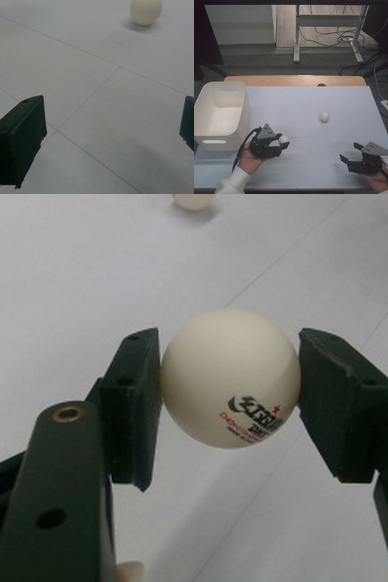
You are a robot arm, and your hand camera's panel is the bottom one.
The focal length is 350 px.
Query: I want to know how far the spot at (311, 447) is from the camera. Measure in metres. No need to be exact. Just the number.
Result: 0.20
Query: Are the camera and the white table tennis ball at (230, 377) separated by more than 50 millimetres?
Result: yes
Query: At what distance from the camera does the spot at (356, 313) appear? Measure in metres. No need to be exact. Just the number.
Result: 0.25
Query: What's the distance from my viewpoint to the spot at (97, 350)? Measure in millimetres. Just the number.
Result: 220
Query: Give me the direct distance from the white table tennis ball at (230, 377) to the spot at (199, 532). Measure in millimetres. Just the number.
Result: 109
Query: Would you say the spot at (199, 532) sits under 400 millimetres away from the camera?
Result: yes
